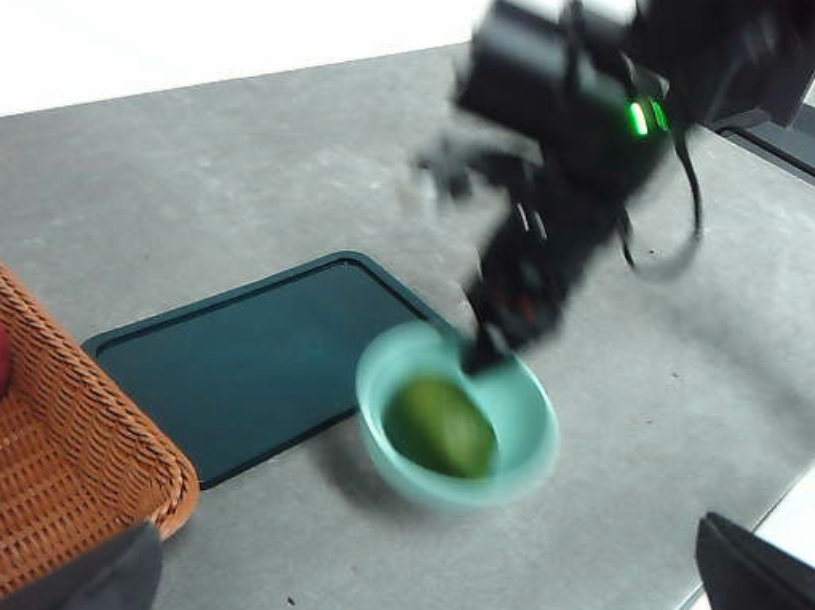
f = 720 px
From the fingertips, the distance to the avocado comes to 0.335 m.
